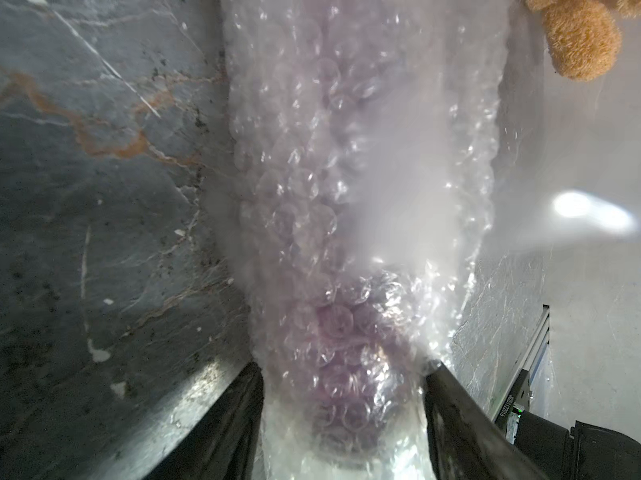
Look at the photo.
[request] Left/right offset of the bubble wrap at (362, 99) with respect to the end effector (cm)? Use a full sentence.
[reply] Measured sideways from the fingers, the position of the bubble wrap is 0.6 centimetres right.
[request] Moving forward 3 centimetres along where it's aimed, does the hand stay short of the bubble wrap? Return a boolean.
[reply] false
[request] Up or down, in the image from the gripper's camera, to point the fingers at the bubble wrap? Use a full sentence.
[reply] In the camera picture, the jaws need to travel toward the bubble wrap by going up.
